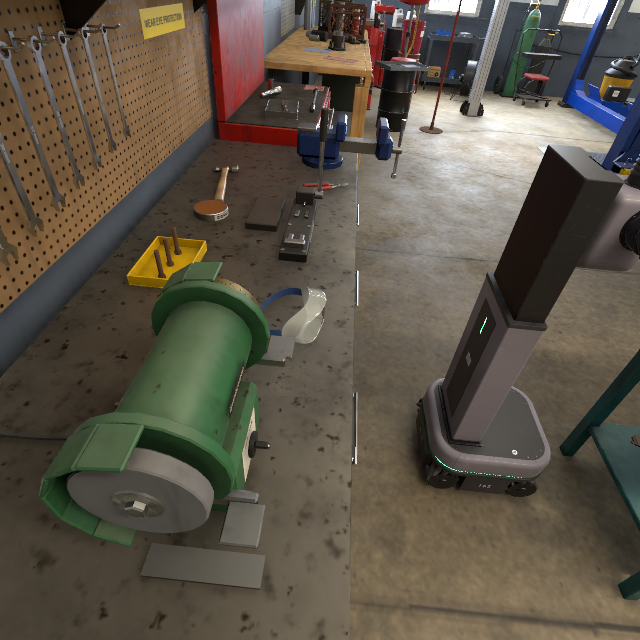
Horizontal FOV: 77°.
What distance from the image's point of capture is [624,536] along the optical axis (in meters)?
1.52

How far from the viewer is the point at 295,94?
241.4 centimetres

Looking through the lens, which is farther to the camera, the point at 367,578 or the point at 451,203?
the point at 451,203

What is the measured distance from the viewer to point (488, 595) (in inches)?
52.69

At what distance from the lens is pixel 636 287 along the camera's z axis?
2.84 m

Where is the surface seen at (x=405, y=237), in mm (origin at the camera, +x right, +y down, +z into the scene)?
(672, -648, 3166)

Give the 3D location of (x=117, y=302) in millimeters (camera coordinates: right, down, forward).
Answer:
(-482, -42, 960)

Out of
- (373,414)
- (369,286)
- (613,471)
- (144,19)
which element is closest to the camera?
(144,19)

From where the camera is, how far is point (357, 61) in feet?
9.56

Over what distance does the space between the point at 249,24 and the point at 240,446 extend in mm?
2359

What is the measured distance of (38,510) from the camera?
23.34 inches

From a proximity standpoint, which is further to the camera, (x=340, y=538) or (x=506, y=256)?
(x=506, y=256)

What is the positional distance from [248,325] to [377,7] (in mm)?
7213

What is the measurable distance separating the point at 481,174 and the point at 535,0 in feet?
15.62

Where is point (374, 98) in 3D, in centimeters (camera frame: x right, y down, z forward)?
(91.2, -370.8, 674.5)

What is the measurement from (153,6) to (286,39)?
9.314 ft

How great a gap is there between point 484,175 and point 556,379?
2.95 metres

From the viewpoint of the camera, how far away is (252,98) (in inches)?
89.37

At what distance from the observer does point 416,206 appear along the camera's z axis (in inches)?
142.36

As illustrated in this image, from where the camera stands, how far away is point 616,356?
2277 millimetres

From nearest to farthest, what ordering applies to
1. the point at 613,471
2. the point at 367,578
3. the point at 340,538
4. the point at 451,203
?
the point at 340,538, the point at 367,578, the point at 613,471, the point at 451,203

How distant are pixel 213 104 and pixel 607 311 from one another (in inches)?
103.93

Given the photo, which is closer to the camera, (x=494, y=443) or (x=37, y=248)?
(x=37, y=248)
